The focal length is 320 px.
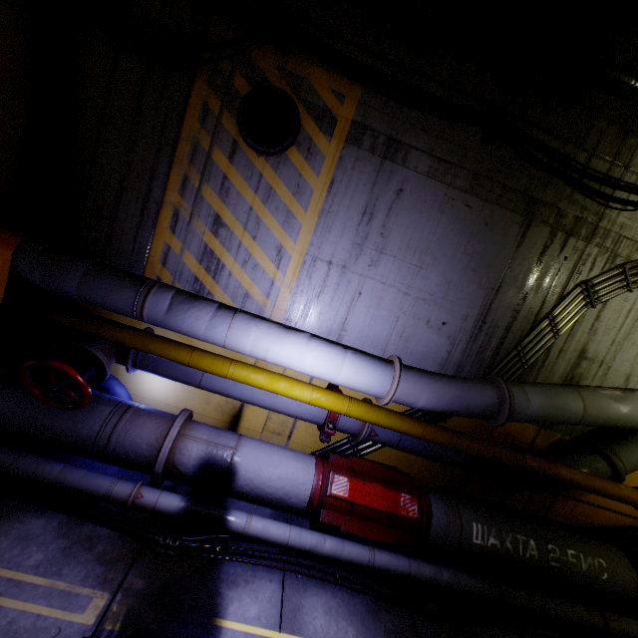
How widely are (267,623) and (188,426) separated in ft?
7.11

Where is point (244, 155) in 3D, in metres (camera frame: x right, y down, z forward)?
(-1.01, -2.23, 4.33)

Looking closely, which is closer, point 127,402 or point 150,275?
point 127,402

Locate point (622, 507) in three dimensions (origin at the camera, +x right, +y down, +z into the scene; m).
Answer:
(5.47, 3.41, 5.75)

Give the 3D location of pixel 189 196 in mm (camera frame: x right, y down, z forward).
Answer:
(-1783, -1687, 4406)

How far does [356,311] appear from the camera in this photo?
4.82 metres

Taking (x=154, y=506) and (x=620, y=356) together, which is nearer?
(x=154, y=506)

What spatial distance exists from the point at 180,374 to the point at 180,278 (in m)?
1.40

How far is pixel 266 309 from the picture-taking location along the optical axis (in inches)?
187

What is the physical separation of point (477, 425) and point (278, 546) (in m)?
3.61

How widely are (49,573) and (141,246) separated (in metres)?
3.67

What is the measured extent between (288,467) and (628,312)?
18.7 feet

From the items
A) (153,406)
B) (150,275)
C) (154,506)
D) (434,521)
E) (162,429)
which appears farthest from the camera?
(153,406)

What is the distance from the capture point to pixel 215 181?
4383 mm

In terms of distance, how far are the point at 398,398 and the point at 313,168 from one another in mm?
3246

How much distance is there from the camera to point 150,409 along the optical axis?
4102mm

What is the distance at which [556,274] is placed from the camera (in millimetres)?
4852

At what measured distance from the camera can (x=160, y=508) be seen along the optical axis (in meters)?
3.43

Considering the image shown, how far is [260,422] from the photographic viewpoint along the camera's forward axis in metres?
5.11

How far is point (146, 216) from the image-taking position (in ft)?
14.5

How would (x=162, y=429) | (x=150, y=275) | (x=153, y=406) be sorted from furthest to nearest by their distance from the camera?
1. (x=153, y=406)
2. (x=150, y=275)
3. (x=162, y=429)

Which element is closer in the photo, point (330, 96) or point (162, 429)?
point (162, 429)

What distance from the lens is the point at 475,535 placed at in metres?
4.23
